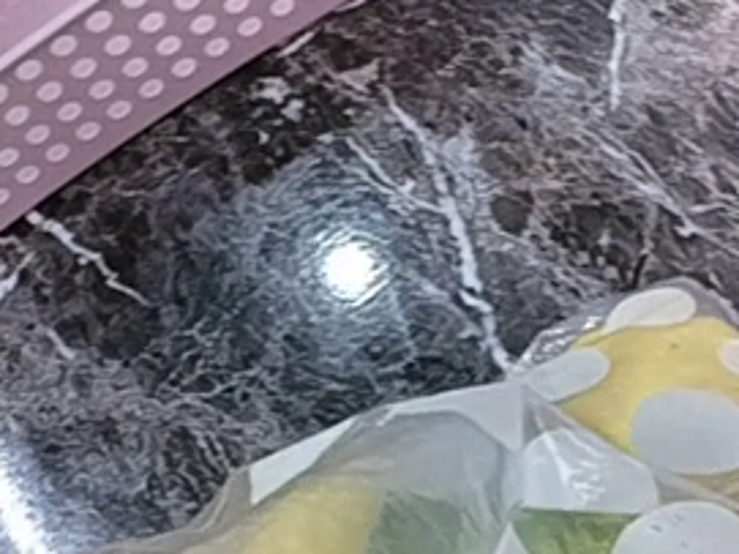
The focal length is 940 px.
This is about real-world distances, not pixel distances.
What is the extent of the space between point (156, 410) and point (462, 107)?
6.19 inches

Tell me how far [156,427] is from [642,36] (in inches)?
9.12

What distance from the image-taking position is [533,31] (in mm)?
352

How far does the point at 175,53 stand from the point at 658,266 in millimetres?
191

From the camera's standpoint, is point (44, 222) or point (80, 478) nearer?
point (80, 478)

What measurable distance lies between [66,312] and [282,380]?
0.10 metres

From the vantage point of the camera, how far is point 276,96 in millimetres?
366

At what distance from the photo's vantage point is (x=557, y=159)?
329mm

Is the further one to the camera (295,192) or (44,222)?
(44,222)

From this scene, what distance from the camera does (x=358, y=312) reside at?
322 mm

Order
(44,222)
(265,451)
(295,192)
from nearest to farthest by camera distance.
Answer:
(265,451) → (295,192) → (44,222)

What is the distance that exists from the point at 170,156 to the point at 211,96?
3.0cm

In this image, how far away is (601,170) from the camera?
1.061 ft

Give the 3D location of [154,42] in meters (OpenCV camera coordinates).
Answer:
(-0.078, -0.088, 0.332)

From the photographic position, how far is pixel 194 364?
32.8 centimetres

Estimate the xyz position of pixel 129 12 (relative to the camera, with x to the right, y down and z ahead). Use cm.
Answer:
(-8.2, -9.4, 31.1)

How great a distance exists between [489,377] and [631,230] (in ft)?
0.23

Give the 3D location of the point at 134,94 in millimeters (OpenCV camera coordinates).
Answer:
(-89, -71, 348)

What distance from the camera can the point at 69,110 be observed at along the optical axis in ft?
1.10

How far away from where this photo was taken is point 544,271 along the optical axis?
31.3 centimetres

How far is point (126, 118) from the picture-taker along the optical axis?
357 mm

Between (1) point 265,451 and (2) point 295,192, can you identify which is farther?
(2) point 295,192

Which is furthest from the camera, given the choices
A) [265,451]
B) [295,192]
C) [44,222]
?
[44,222]
